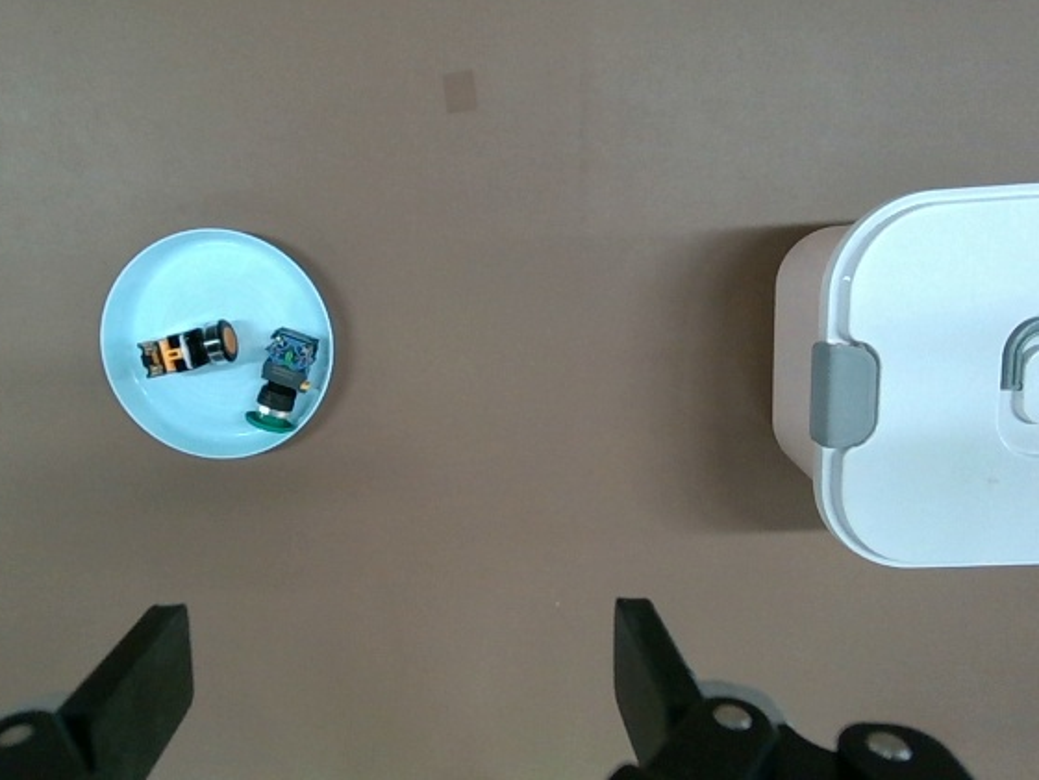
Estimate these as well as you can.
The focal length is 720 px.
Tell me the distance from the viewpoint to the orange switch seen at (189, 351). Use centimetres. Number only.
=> 55.1
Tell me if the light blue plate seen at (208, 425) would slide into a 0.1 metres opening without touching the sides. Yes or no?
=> no
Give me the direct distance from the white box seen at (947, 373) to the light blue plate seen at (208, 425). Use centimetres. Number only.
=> 52.9
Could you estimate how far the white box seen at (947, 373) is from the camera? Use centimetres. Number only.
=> 42.4
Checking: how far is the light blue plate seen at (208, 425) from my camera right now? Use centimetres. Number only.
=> 59.5
